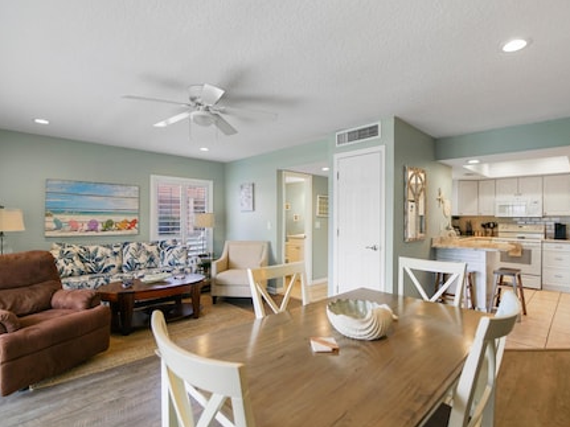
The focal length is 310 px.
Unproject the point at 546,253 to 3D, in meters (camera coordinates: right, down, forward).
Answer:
(4.60, 0.70, 5.32)

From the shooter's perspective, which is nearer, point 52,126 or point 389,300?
point 389,300

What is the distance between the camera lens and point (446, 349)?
126 cm

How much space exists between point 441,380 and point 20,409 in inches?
106

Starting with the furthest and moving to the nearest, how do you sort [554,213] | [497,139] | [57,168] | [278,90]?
[554,213]
[57,168]
[497,139]
[278,90]

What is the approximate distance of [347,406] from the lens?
34.6 inches

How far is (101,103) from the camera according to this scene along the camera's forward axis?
10.3ft

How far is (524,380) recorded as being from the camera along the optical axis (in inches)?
97.5

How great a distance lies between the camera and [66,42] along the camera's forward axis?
2062 mm

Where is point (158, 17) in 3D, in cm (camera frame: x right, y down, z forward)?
(-71, -110, 178)

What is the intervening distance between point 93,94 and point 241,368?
3162 millimetres

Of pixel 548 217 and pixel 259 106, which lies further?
pixel 548 217

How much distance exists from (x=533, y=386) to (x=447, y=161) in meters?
2.81

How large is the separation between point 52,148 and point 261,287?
419cm

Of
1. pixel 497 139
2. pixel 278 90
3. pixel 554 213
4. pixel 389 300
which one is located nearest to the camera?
pixel 389 300

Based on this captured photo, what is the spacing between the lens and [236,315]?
416cm

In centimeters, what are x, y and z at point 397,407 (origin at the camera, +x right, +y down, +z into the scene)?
(32, 55, 87)

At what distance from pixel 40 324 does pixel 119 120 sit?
7.49 ft

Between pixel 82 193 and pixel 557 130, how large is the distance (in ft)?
20.2

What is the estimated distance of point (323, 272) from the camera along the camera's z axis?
6370 mm

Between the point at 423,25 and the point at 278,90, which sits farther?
the point at 278,90

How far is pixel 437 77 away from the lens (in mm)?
2406

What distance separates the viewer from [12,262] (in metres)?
3.02
